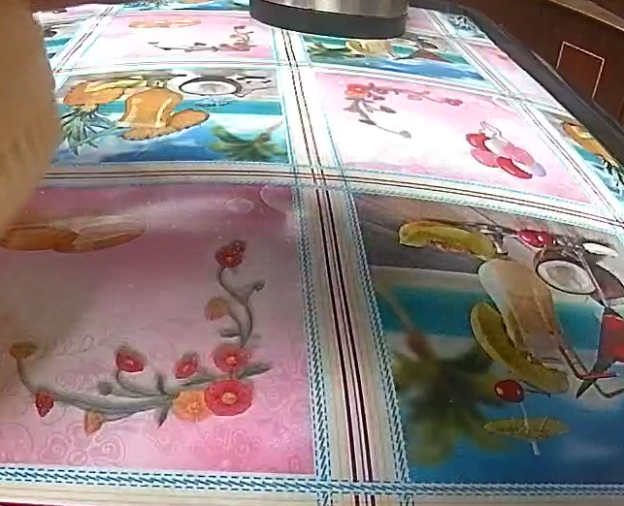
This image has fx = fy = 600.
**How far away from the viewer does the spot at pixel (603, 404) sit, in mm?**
162 millimeters

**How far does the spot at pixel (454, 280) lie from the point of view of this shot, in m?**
0.198 meters

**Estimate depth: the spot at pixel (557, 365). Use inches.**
6.8 inches

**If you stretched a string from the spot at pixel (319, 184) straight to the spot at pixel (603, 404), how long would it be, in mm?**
132 millimeters

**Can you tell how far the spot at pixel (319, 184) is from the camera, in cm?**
23.7 centimeters

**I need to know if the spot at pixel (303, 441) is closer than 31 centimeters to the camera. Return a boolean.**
true

